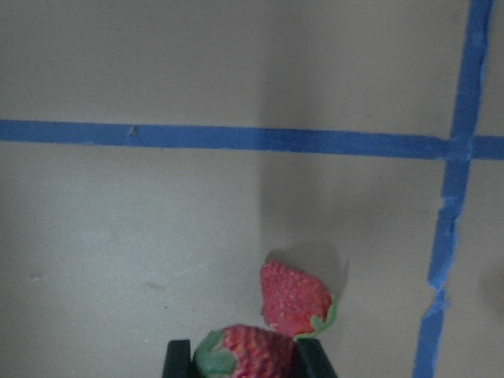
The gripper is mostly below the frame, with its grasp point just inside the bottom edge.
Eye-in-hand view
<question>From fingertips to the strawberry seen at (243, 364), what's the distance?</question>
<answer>3.2cm</answer>
